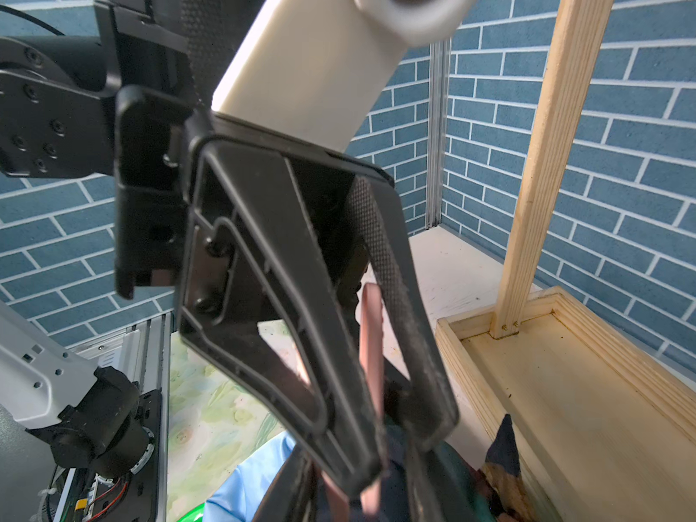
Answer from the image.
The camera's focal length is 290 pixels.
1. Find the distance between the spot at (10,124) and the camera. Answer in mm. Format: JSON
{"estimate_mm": 142}
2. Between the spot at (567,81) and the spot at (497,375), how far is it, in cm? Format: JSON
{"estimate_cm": 36.3}
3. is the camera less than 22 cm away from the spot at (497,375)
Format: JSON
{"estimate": false}
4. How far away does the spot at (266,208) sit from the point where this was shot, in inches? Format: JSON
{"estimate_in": 2.8}
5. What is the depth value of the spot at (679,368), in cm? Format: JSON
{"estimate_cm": 43.8}
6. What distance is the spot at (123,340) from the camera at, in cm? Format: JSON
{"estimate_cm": 60.6}
